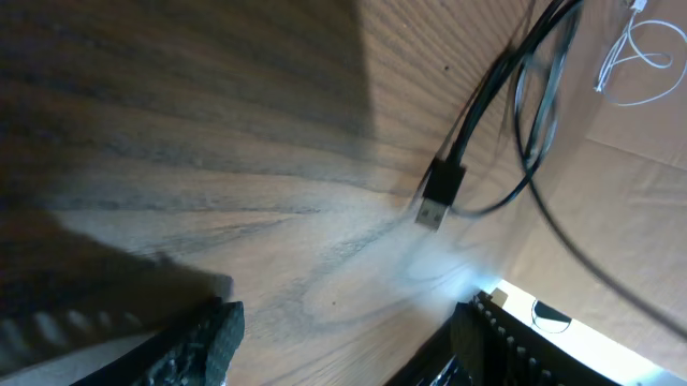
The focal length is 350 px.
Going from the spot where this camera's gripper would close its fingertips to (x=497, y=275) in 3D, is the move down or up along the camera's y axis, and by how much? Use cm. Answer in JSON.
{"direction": "down", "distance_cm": 13.0}

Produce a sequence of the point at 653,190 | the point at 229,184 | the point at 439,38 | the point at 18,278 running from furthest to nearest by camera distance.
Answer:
the point at 653,190
the point at 439,38
the point at 229,184
the point at 18,278

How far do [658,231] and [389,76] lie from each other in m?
0.926

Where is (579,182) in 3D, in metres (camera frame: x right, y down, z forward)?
(0.563, -0.026, 0.834)

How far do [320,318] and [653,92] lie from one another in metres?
0.903

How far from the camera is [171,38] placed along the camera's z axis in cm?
5.7

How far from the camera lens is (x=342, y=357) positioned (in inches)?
7.75

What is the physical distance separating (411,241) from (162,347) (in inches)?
5.89

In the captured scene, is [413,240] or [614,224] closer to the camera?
[413,240]

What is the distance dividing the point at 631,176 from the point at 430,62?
2.956ft

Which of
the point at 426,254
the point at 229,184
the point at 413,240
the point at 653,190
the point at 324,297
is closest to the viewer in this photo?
the point at 229,184

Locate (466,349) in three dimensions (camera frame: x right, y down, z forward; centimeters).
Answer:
(3.3, 4.3, 9.5)

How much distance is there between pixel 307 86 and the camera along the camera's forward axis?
0.085 metres

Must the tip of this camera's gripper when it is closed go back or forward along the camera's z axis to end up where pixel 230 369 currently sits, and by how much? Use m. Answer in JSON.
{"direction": "forward", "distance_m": 0.019}

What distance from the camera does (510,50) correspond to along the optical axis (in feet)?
0.606

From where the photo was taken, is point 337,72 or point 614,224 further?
point 614,224

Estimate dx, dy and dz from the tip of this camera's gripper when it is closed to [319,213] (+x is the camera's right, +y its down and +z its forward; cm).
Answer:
(-0.8, -2.7, 1.8)

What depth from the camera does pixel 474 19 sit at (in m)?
0.137

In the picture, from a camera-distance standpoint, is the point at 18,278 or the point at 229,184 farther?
the point at 229,184

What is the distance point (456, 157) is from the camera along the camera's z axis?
176 millimetres

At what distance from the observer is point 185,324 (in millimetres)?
76

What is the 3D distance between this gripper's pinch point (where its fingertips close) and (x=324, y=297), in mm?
51

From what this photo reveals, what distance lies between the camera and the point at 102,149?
57 mm

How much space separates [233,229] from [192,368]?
1.28 inches

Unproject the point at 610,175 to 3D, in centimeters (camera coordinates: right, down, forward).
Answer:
(61.7, -4.3, 80.5)

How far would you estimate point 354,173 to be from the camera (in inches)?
4.70
